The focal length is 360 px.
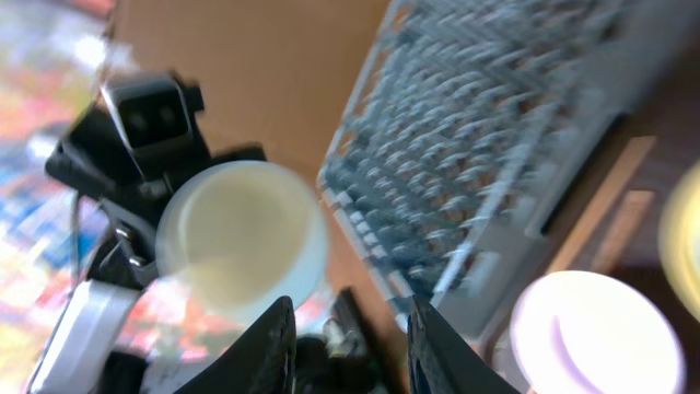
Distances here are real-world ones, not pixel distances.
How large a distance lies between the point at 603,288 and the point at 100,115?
0.446 meters

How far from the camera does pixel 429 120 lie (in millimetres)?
626

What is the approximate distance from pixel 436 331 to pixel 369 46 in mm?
871

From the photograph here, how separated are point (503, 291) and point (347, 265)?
0.424 m

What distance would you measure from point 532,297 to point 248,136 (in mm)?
734

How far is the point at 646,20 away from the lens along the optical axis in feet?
1.043

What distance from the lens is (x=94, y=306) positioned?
1.069ft

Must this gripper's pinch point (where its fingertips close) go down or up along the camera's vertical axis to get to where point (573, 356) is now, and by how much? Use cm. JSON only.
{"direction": "down", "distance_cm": 11.9}

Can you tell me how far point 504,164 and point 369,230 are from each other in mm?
268

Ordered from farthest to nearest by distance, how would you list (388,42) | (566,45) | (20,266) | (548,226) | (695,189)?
(20,266) → (388,42) → (566,45) → (548,226) → (695,189)

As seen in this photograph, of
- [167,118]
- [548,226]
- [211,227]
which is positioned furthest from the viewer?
[548,226]

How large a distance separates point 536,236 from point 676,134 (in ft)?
0.504

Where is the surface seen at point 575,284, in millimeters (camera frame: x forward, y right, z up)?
(320, 208, -81)

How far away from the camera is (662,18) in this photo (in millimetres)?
320

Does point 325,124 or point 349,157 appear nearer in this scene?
point 349,157

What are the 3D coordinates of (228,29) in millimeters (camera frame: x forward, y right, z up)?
(782, -263, 368)

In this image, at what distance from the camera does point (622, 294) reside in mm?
290

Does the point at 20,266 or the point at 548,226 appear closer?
the point at 548,226

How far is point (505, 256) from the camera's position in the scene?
396 millimetres

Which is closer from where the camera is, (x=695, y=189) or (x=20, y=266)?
(x=695, y=189)

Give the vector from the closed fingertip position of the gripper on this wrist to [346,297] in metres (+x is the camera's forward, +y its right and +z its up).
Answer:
(0.635, -0.001, -0.175)

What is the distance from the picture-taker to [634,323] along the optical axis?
30.1 centimetres

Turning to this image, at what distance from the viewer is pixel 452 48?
0.587 meters

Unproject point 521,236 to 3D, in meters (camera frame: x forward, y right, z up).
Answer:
(0.390, 0.192, -0.046)

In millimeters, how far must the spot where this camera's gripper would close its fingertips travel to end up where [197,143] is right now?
210

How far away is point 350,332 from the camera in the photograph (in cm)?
7.7

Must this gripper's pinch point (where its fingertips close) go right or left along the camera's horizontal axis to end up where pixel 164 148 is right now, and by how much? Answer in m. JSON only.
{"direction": "left", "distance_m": 0.126}
